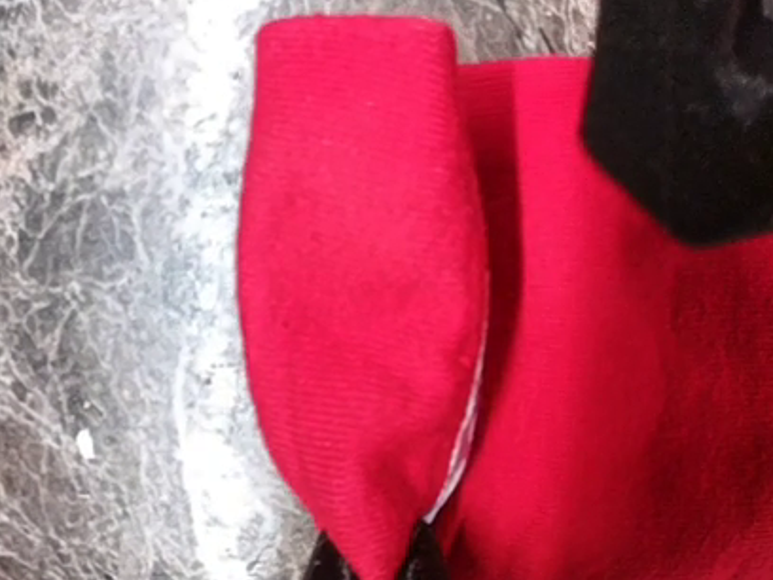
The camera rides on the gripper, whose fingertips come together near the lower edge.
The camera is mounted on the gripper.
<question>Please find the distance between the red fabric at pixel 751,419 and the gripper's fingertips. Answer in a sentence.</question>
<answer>I'd put it at 5.7 cm.</answer>
